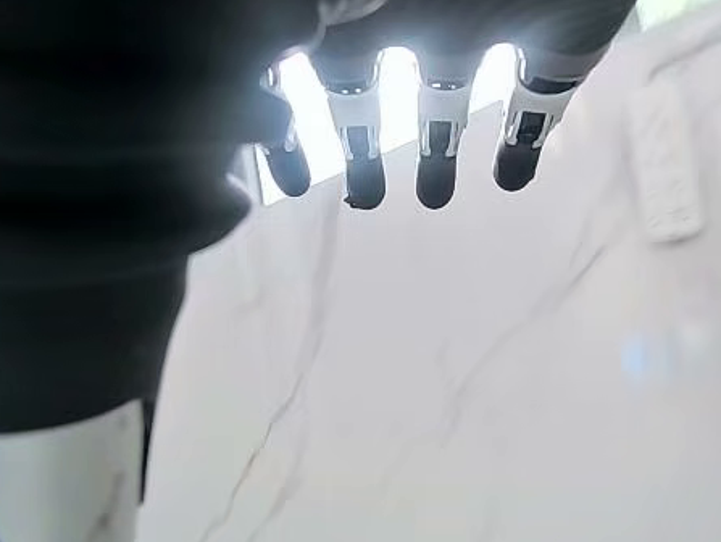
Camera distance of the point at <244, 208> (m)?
roughly 0.076 m
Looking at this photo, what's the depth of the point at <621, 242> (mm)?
roughly 741 mm
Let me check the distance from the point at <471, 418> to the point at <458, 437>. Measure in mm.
roughly 43 mm
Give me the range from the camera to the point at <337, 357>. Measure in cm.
roughly 100.7 cm
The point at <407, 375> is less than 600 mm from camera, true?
no
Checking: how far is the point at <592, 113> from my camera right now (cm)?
roughly 76.7 cm
